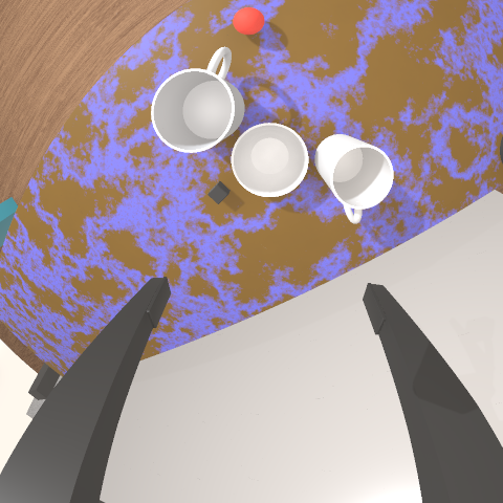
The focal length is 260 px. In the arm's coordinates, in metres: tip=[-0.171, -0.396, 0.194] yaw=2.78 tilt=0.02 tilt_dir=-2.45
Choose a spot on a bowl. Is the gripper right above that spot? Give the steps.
Bowl: at (269, 159)
Where the gripper would land: (269, 158)
Offset right in the image ≈ 0.000 m
Offset up in the image ≈ -0.002 m
Image right, in the arm's axes = (cos(yaw), sin(yaw)) = (cos(2.78), sin(2.78)) = (-0.935, 0.354)
Image up, in the arm's axes = (-sin(yaw), cos(yaw)) = (-0.354, -0.935)
Move = offset right · image right + offset up · image up = 0.000 · (-0.935, 0.354) + (-0.002) · (-0.354, -0.935) = (0.001, 0.002) m
Target = tip + move = (-0.171, -0.396) + (0.001, 0.002) = (-0.170, -0.394) m
Distance to move = √(0.001² + 0.002²) = 0.002 m
Lined up (within 0.02 m)? 0.002 < 0.02, so yes
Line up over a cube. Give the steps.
Cube: at (219, 192)
Where the gripper would land: (269, 158)
Offset right in the image ≈ -0.070 m
Offset up in the image ≈ -0.047 m
Image right, in the arm's axes = (cos(yaw), sin(yaw)) = (cos(2.78), sin(2.78)) = (-0.935, 0.354)
Image up, in the arm's axes = (-sin(yaw), cos(yaw)) = (-0.354, -0.935)
Move = offset right · image right + offset up · image up = -0.070 · (-0.935, 0.354) + (-0.047) · (-0.354, -0.935) = (0.082, 0.019) m
Target = tip + move = (-0.171, -0.396) + (0.082, 0.019) = (-0.089, -0.377) m
Distance to move = √(0.082² + 0.019²) = 0.084 m
Lined up to begin with (within 0.02 m)? 0.084 ≥ 0.02, so no
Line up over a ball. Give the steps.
Ball: at (248, 21)
Where the gripper would land: (269, 158)
Offset right in the image ≈ -0.031 m
Offset up in the image ≈ 0.188 m
Image right, in the arm's axes = (cos(yaw), sin(yaw)) = (cos(2.78), sin(2.78)) = (-0.935, 0.354)
Image up, in the arm's axes = (-sin(yaw), cos(yaw)) = (-0.354, -0.935)
Move = offset right · image right + offset up · image up = -0.031 · (-0.935, 0.354) + 0.188 · (-0.354, -0.935) = (-0.038, -0.187) m
Target = tip + move = (-0.171, -0.396) + (-0.038, -0.187) = (-0.209, -0.583) m
Distance to move = √((-0.038)² + (-0.187)²) = 0.191 m
Lined up to begin with (within 0.02 m)? 0.191 ≥ 0.02, so no
